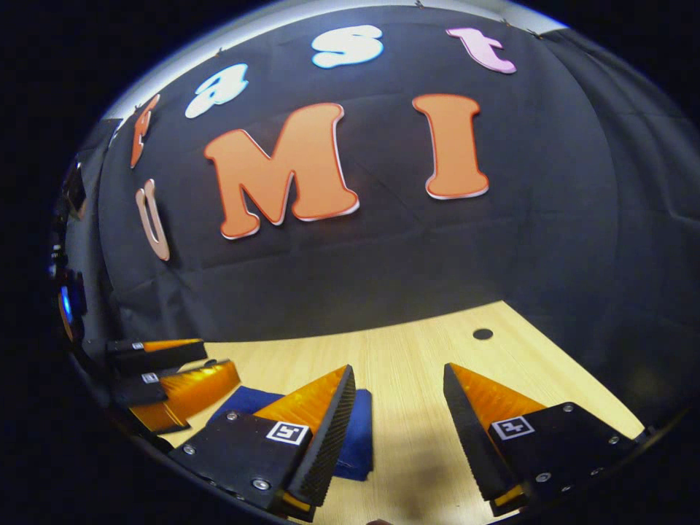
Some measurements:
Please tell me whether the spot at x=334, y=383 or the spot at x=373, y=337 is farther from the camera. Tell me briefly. The spot at x=373, y=337, by depth.
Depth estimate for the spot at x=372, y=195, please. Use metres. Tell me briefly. Estimated at 0.476 m.
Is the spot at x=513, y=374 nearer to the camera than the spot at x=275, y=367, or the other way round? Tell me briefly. It looks like the spot at x=513, y=374 is nearer.
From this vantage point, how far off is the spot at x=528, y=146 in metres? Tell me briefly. Around 0.383 m.
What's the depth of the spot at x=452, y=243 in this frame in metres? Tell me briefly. Maybe 0.508 m.
